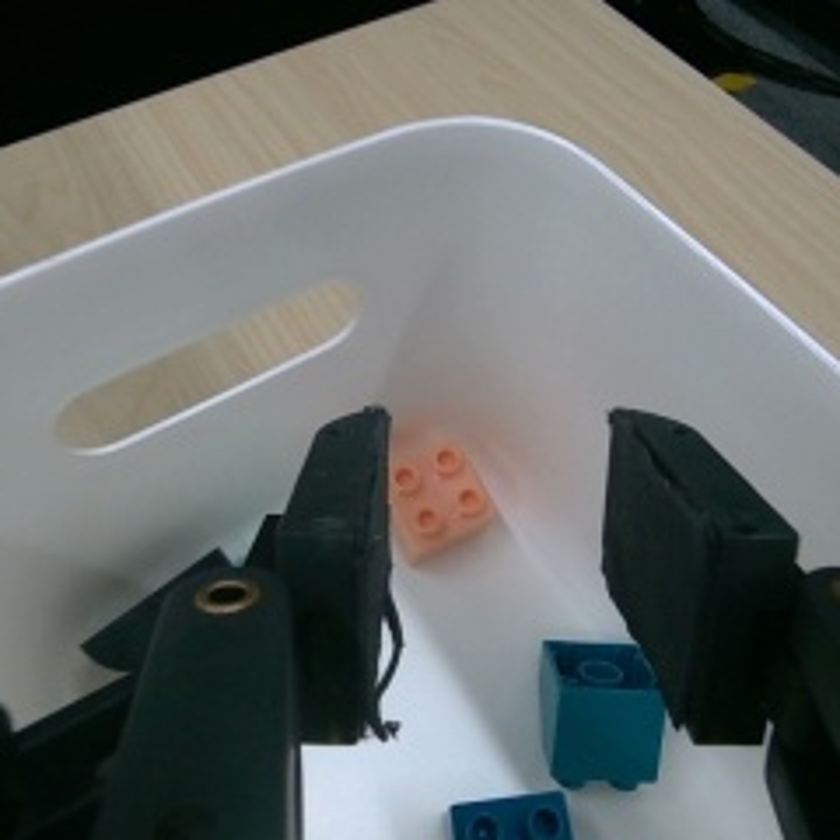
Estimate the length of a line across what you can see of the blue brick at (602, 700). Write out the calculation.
Actual span ≈ 3.9 cm
Edges: (602, 645), (602, 778)
Span in the image = 778 - 645 = 133 px
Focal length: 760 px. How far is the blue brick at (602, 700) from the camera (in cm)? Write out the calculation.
Depth = focal length * actual span / span in the image = 760 * 3.9 / 133 = 22.3 cm
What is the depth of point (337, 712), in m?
0.08
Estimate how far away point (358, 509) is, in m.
0.08
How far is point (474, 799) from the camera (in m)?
0.23
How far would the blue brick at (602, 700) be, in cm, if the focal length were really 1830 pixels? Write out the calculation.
Depth = focal length * actual span / span in the image = 1830 * 3.9 / 133 = 53.7 cm
